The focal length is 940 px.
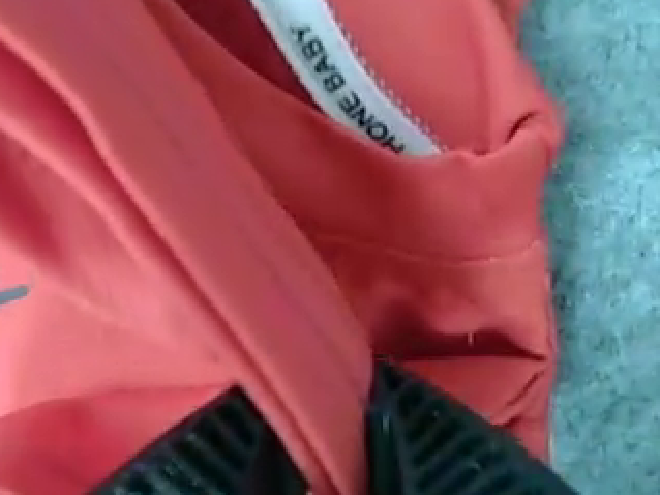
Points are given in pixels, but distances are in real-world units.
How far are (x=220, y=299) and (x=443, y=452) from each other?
3.1 centimetres

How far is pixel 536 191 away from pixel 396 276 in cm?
2.7

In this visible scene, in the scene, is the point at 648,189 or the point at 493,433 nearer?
the point at 493,433

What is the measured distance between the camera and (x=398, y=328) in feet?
0.513

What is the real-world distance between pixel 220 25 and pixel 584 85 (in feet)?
0.204

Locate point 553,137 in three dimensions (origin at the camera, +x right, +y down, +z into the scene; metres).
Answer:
(0.036, -0.017, 0.148)

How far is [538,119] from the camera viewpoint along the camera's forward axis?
14.8 centimetres

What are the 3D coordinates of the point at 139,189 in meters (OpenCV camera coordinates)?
(-0.021, -0.006, 0.104)

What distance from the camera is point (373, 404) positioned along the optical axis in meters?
0.121

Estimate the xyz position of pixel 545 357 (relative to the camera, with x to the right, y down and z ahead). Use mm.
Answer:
(36, 19, 158)

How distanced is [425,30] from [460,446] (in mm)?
71

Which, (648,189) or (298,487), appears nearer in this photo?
(298,487)

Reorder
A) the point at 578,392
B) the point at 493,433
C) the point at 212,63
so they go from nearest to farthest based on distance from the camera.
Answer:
the point at 493,433 → the point at 212,63 → the point at 578,392

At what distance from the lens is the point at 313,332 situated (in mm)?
121

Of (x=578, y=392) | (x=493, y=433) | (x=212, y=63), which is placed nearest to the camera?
(x=493, y=433)

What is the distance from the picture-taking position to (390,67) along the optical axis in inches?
5.91

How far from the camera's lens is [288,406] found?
11.3 centimetres

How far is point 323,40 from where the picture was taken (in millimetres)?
148

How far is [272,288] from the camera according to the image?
0.118m

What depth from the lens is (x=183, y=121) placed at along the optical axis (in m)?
0.117

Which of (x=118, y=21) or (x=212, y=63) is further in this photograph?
(x=212, y=63)

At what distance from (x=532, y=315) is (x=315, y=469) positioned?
55mm

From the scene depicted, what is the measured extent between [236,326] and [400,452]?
0.077 ft
